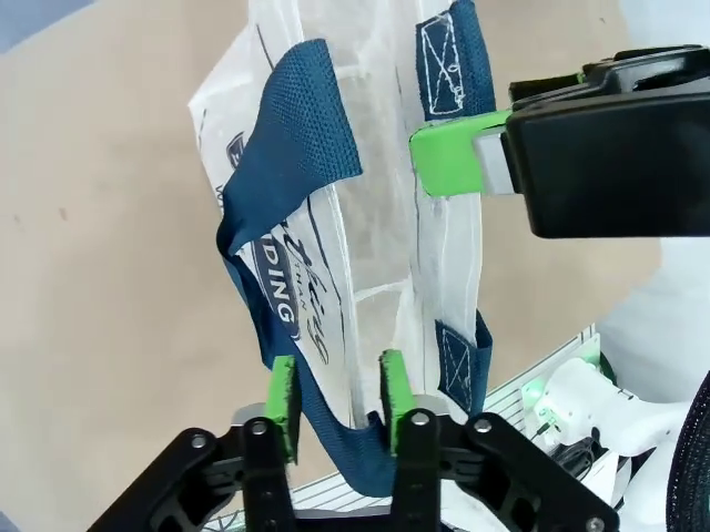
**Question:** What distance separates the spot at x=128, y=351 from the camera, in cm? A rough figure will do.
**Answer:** 36 cm

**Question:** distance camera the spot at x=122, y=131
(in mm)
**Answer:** 315 mm

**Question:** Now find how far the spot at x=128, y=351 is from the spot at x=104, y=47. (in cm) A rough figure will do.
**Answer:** 30 cm

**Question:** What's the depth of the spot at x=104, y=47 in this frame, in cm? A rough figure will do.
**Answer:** 29 cm

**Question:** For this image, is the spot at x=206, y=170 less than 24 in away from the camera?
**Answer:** yes

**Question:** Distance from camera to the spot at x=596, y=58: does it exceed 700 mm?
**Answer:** no

